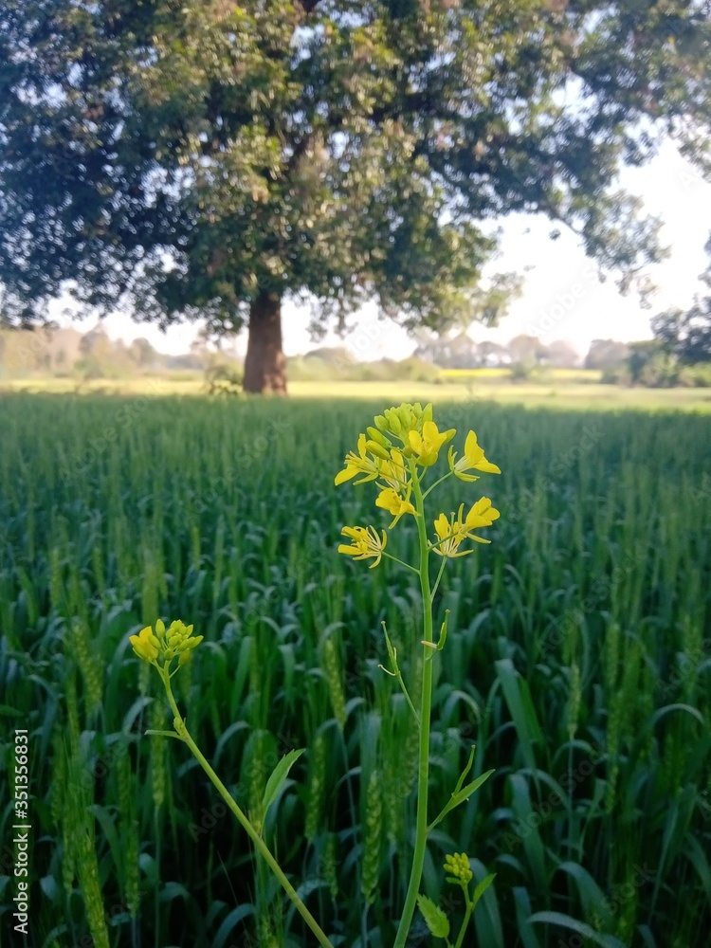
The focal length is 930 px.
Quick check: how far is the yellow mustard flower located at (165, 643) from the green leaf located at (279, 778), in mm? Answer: around 79mm
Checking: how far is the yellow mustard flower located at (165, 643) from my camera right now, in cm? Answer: around 40.9cm
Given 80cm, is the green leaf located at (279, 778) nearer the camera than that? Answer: yep
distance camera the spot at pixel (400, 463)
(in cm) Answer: around 36.2cm
